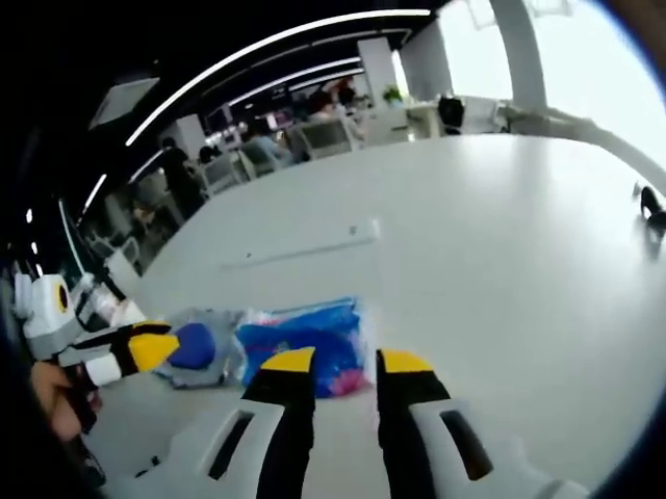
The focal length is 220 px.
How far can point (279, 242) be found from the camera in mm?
393

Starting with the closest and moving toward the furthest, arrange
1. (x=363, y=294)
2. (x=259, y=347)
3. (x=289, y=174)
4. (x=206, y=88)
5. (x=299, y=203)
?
1. (x=259, y=347)
2. (x=363, y=294)
3. (x=299, y=203)
4. (x=289, y=174)
5. (x=206, y=88)

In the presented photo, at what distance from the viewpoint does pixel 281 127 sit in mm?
2772

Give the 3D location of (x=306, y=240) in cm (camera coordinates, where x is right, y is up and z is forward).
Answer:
(-6.4, 2.1, 37.4)

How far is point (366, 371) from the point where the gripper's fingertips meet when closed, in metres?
0.062

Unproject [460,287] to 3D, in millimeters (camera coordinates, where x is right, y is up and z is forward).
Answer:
(131, -39, 221)

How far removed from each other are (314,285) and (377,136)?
2.757 m

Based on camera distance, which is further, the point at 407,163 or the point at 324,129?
the point at 324,129

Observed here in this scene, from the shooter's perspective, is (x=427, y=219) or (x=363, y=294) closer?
(x=363, y=294)

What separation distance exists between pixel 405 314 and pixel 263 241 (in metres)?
0.307

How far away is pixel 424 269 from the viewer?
25.7 centimetres

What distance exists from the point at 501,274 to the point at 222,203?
2.913 ft

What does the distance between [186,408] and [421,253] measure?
37.1 centimetres

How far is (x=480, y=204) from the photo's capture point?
12.96 inches

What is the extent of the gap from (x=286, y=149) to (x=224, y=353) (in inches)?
87.28

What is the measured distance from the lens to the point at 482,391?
131 mm

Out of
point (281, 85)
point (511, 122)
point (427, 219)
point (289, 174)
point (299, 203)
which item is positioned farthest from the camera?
point (281, 85)

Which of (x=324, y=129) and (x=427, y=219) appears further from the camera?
(x=324, y=129)

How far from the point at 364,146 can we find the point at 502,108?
1.709 m

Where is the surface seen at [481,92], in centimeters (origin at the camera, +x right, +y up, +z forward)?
(207.8, 243.7, 214.9)

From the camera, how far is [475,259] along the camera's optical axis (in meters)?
0.245

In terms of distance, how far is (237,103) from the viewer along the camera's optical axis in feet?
12.589

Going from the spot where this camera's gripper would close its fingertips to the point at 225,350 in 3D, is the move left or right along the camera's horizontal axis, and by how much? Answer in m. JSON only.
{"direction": "left", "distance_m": 0.151}

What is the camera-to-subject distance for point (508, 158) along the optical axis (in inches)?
18.22

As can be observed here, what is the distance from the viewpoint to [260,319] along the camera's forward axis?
0.807 ft

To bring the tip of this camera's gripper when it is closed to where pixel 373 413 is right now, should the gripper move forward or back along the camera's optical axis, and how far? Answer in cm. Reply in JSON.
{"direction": "forward", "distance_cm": 2.0}

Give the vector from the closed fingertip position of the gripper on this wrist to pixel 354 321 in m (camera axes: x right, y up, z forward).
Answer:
(-0.002, -0.003, 0.054)
